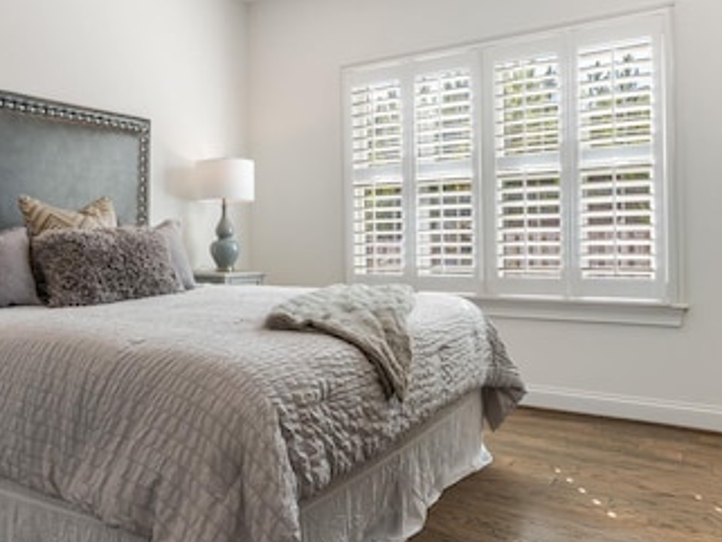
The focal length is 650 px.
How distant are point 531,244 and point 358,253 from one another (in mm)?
1143

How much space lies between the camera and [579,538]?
7.91ft

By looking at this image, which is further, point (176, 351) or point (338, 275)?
point (338, 275)

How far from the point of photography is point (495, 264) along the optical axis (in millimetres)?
4239

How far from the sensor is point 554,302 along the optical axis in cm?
410

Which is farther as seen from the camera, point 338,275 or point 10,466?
point 338,275

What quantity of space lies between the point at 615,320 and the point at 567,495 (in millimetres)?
1437

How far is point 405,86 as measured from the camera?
4.46m

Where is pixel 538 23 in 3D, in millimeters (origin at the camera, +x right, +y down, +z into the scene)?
(993, -1454, 4058)

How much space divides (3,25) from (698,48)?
142 inches

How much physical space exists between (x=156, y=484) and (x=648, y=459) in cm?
258

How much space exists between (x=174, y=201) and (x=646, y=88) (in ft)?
9.33

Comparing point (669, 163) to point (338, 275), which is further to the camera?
point (338, 275)

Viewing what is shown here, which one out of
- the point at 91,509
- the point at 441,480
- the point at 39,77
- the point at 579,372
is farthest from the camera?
the point at 579,372

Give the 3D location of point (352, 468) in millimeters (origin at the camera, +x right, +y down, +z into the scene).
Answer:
(-39, 535, 1832)

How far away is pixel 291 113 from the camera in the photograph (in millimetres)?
4879

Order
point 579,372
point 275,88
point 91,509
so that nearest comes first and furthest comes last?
point 91,509, point 579,372, point 275,88

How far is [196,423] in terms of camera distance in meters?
1.42

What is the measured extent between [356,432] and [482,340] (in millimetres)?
1218

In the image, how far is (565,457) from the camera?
3284mm

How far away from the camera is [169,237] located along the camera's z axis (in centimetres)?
321

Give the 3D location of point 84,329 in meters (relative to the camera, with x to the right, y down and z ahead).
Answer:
(-0.79, 0.17, 1.76)

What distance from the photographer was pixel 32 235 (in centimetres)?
277
